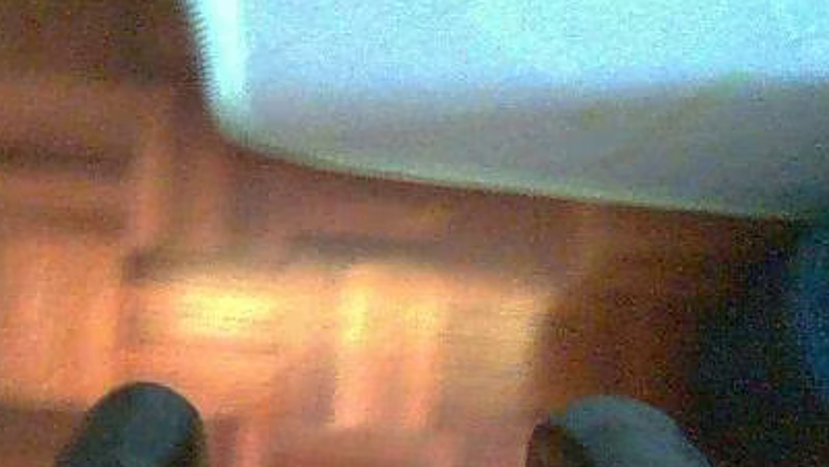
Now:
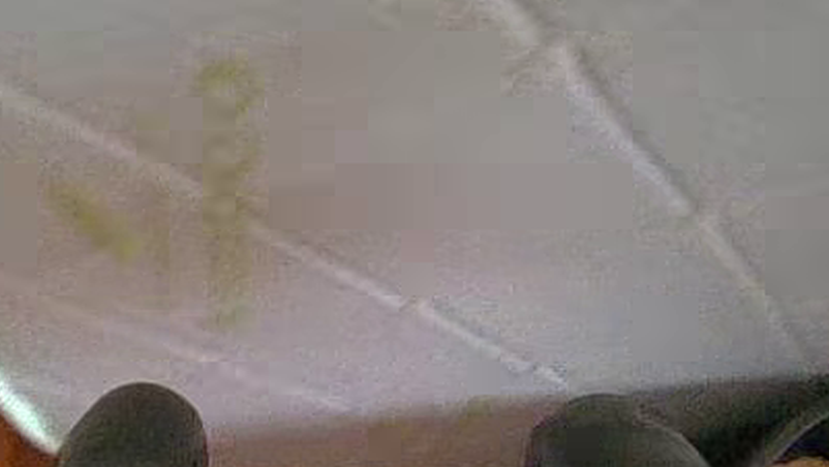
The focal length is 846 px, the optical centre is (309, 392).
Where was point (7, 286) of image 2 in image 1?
out of view
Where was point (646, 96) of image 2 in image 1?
out of view
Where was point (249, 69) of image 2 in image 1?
out of view
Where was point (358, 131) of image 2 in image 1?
out of view
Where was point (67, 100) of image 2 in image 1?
out of view
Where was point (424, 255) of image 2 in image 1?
out of view
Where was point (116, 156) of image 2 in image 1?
out of view
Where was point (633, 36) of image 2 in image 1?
out of view
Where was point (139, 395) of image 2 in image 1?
on the gripper
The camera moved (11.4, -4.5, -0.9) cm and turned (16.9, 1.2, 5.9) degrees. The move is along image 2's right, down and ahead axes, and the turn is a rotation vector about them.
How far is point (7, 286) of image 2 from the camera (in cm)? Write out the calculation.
Same point in image 1: out of view, so can't triangulate
Depth ≈ 30.6 cm
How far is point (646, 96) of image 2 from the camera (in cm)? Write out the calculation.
Same point in image 1: out of view, so can't triangulate
Depth ≈ 20.3 cm
